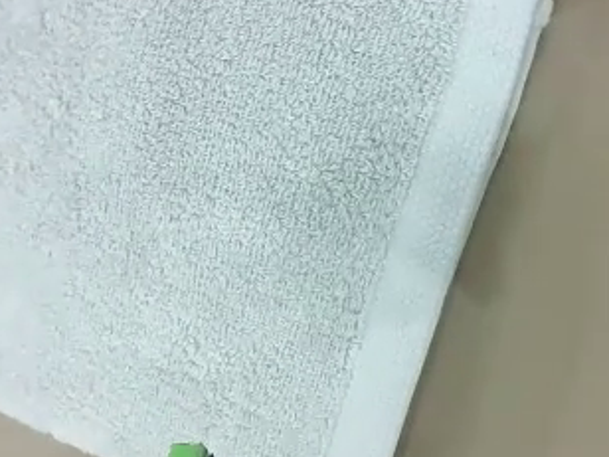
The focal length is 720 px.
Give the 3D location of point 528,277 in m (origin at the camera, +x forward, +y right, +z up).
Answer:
(0.184, 0.059, -0.013)

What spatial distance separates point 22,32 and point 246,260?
9.5cm

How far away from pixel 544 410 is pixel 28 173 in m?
0.17

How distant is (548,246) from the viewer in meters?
0.18

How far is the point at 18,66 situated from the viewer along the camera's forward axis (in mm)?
200

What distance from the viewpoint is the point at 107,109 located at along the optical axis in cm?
19.6

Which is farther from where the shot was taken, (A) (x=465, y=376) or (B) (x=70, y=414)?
(B) (x=70, y=414)

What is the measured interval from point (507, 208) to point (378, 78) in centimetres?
4.7

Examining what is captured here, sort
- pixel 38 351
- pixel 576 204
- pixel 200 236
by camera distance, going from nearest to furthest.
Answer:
pixel 576 204 → pixel 200 236 → pixel 38 351

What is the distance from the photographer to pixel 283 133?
0.19 metres

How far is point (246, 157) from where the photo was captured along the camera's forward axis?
0.19 metres

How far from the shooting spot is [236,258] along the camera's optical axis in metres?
0.20

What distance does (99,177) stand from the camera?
0.20 metres

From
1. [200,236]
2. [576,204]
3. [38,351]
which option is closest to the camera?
[576,204]

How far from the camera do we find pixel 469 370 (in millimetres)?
194

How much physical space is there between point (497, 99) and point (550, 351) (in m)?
0.07

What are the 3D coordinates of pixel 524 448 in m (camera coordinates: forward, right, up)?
(0.196, 0.063, -0.065)

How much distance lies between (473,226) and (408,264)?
0.066 feet

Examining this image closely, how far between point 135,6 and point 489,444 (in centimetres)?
15.9

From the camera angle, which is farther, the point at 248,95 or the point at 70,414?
the point at 70,414

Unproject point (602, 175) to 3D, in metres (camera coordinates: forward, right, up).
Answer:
(0.173, 0.076, 0.014)

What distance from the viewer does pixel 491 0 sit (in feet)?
0.54

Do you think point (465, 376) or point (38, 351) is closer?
point (465, 376)
